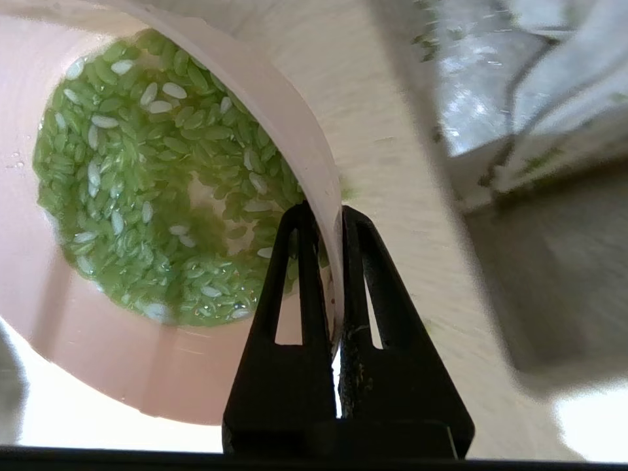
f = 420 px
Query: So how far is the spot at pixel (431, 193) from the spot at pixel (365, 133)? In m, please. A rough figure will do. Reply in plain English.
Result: The distance from the spot at pixel (431, 193) to the spot at pixel (365, 133) is 0.04 metres.
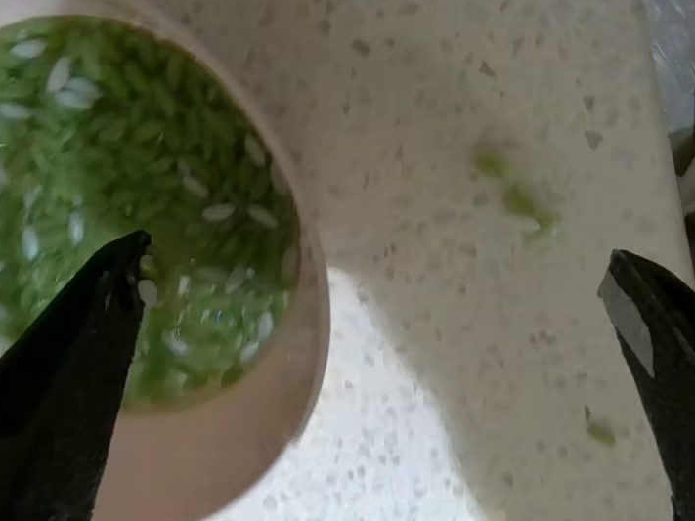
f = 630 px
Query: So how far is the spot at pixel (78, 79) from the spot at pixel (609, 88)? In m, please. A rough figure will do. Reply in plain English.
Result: The distance from the spot at pixel (78, 79) to the spot at pixel (609, 88) is 0.12 metres.
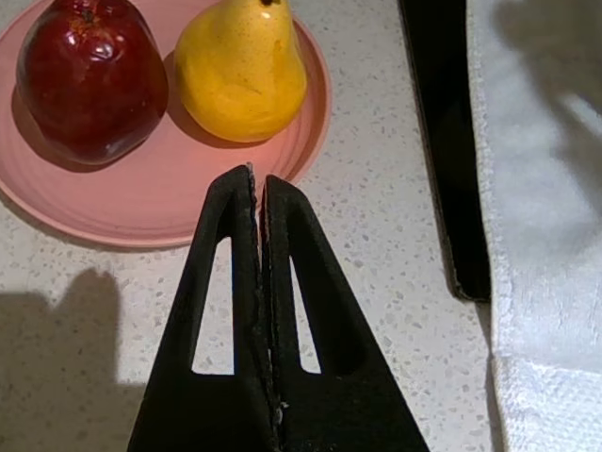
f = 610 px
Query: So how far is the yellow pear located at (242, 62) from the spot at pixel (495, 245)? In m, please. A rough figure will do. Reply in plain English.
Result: The distance from the yellow pear located at (242, 62) to the spot at pixel (495, 245) is 0.16 metres.
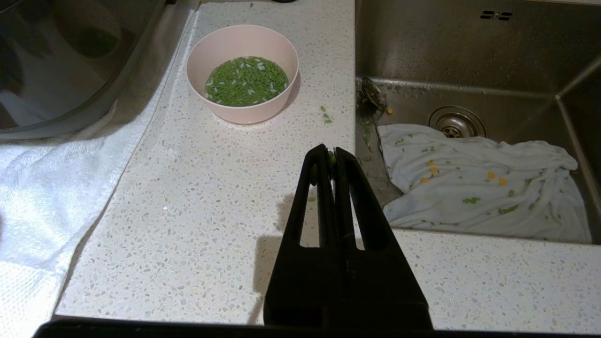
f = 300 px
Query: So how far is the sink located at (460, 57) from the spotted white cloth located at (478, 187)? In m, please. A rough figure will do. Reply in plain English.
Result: The distance from the sink located at (460, 57) to the spotted white cloth located at (478, 187) is 0.25 metres.
